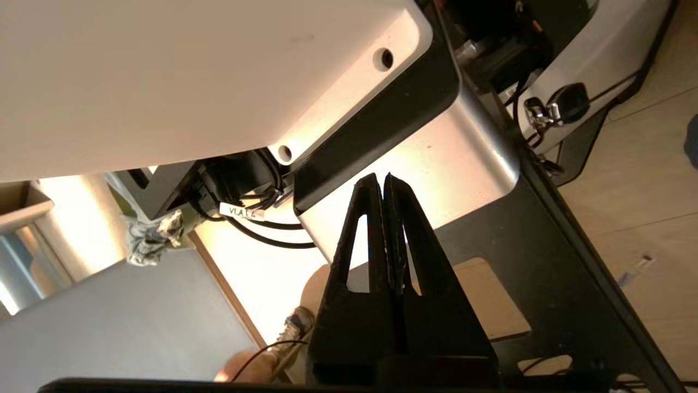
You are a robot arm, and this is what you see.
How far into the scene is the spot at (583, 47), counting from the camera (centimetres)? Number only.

36.3

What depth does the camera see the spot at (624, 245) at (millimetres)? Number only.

691

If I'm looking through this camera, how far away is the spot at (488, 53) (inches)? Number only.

17.9

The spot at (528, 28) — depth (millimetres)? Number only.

400

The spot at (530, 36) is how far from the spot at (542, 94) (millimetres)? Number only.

67

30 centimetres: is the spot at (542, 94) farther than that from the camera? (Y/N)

Y

